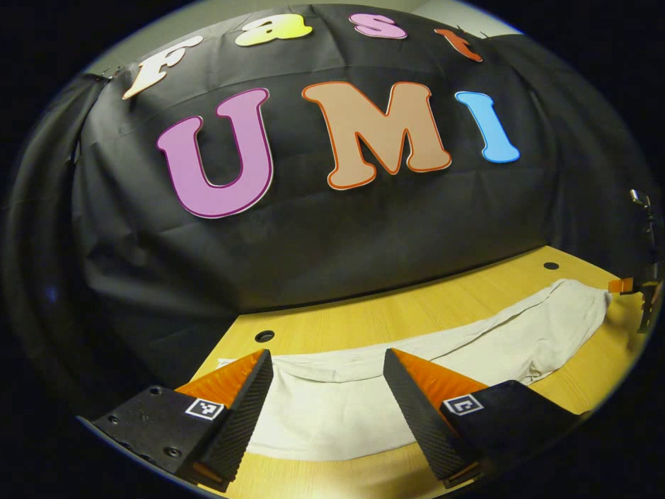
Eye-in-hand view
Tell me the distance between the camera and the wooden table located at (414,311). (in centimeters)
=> 48.3
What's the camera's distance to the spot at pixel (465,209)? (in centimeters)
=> 49.1
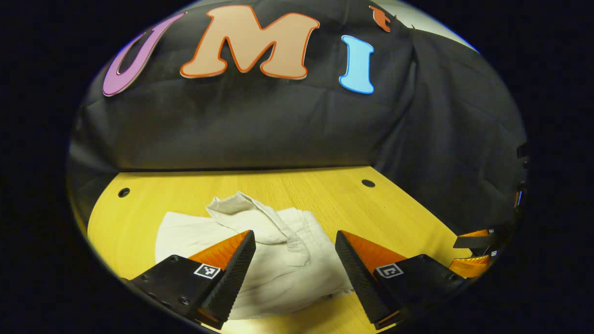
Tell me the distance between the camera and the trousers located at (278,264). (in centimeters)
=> 19.5
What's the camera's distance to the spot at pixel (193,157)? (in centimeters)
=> 37.9
